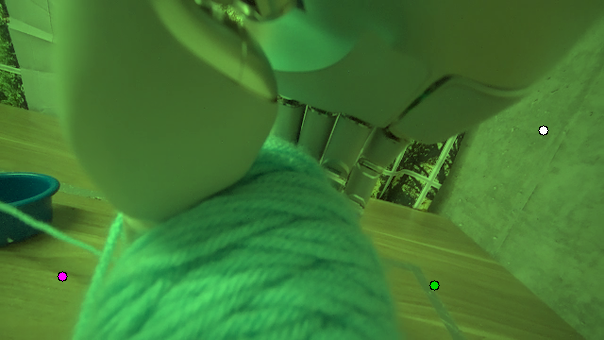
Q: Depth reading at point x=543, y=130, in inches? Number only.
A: 16.1
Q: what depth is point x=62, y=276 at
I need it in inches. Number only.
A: 8.0
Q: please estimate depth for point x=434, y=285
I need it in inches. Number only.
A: 12.5
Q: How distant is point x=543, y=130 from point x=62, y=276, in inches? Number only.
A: 29.6
